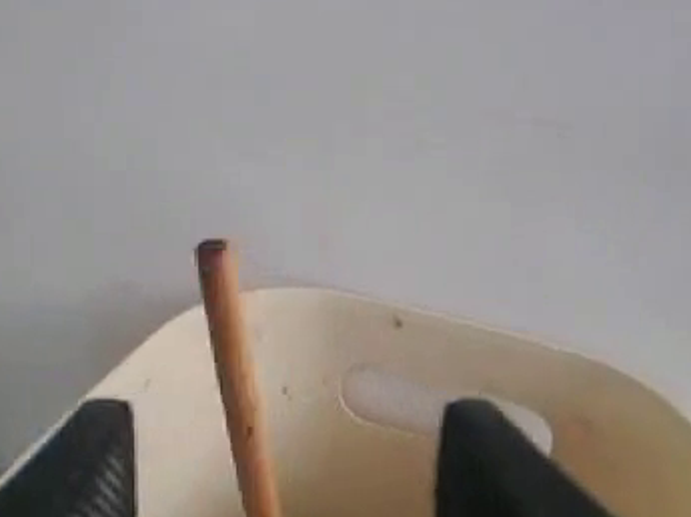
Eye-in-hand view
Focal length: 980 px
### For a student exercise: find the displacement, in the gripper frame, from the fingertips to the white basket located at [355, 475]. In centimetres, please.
2.9 cm to the right, 15.9 cm down and 21.6 cm forward in the gripper frame.

